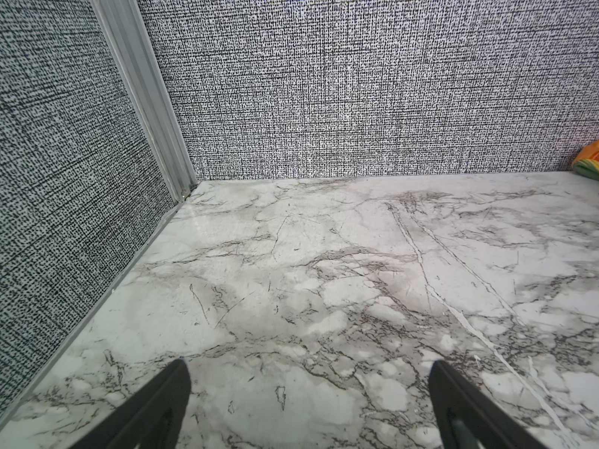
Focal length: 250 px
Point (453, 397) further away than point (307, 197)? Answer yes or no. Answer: No
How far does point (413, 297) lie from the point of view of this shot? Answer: 24.1 centimetres
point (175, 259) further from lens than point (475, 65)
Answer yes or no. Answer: No
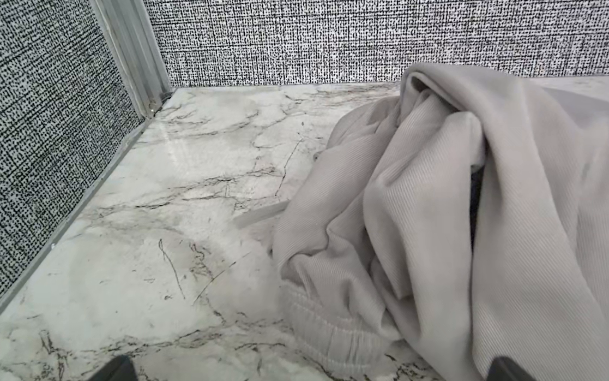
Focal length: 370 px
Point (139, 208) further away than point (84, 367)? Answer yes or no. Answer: Yes
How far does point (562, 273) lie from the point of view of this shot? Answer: 14.3 centimetres
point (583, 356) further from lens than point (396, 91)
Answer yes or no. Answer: No
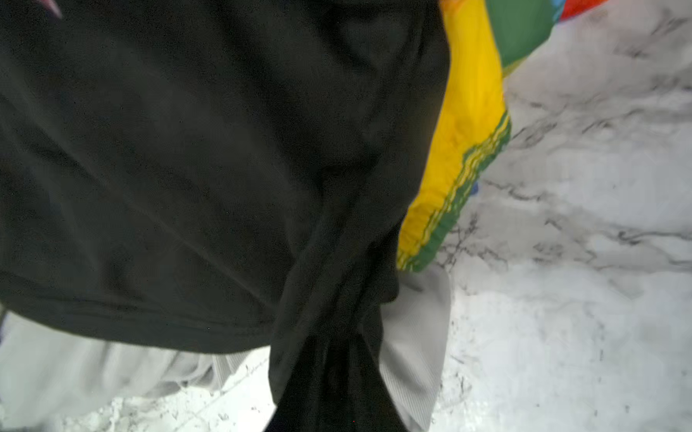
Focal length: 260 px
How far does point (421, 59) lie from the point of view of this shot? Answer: 8.7 centimetres
